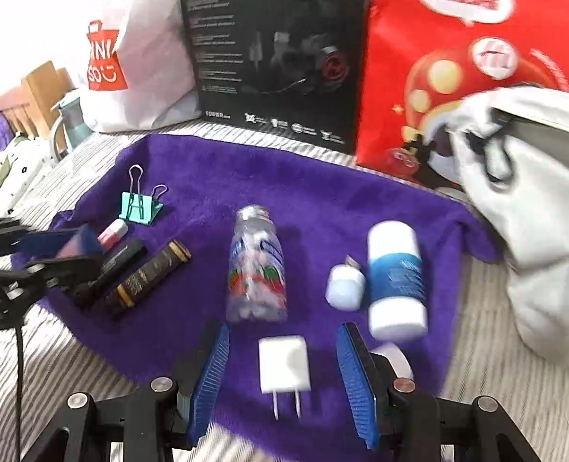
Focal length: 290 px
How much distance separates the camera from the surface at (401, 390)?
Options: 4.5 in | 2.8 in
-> 2.8 in
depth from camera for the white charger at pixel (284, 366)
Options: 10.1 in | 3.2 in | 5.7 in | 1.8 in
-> 5.7 in
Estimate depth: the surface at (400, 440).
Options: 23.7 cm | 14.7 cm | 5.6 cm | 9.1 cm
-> 5.6 cm
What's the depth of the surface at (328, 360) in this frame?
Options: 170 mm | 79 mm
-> 170 mm
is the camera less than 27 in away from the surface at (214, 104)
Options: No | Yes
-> Yes
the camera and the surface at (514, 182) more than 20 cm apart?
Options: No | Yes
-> No
